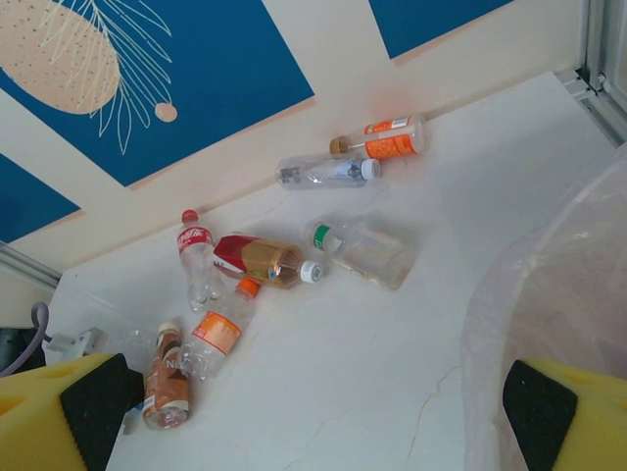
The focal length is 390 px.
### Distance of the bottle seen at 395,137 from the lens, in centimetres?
57.6 centimetres

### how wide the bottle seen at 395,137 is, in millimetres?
54 millimetres

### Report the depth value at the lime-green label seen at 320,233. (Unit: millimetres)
548 millimetres

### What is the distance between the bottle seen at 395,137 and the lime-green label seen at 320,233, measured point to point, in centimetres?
18.4 centimetres

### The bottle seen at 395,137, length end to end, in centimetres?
15.9 centimetres

